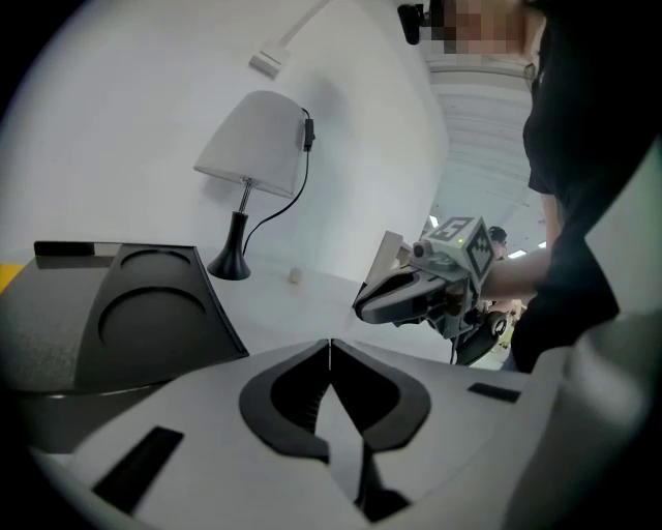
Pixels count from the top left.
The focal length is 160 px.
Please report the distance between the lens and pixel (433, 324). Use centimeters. Looks like 18.6 cm.
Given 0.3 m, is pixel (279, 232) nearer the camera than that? no
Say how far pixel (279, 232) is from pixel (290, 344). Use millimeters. Roughly 402 mm.
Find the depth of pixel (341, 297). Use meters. 0.421 m.
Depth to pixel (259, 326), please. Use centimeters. Roughly 21.0 cm from the viewpoint.
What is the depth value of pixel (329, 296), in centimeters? Roughly 40.1 cm from the viewpoint.
